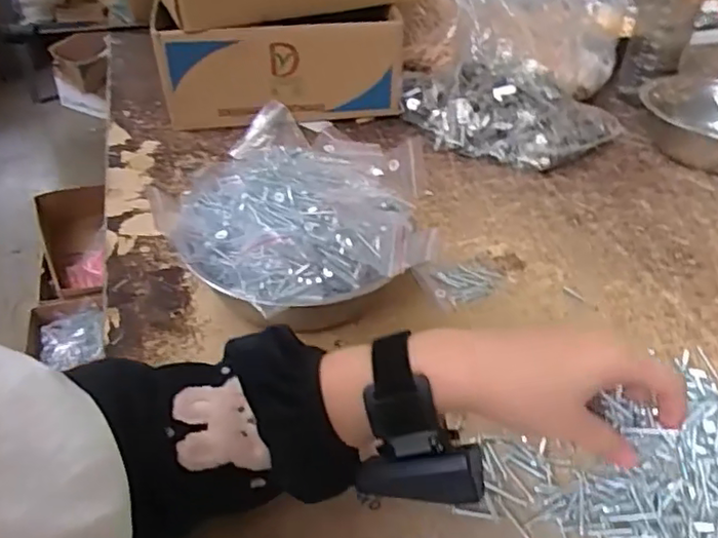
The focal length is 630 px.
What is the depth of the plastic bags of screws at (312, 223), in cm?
53.9
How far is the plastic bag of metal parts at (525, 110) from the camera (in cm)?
82.0
